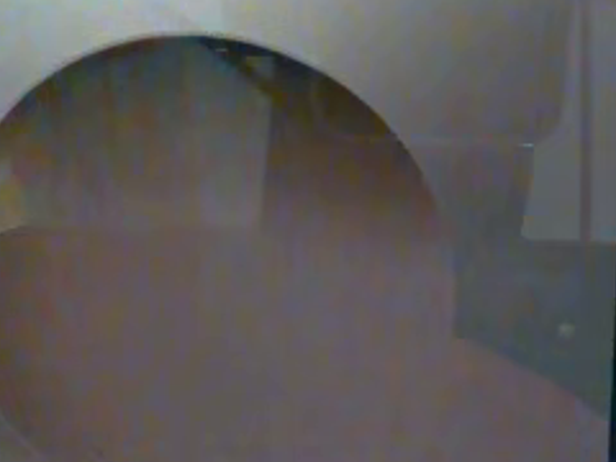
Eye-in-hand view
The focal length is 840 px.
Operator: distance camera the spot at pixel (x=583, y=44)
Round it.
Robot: That's 0.07 m.
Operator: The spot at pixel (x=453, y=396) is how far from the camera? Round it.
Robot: I'd say 0.08 m.
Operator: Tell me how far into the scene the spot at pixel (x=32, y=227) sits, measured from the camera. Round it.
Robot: Estimated at 0.08 m.
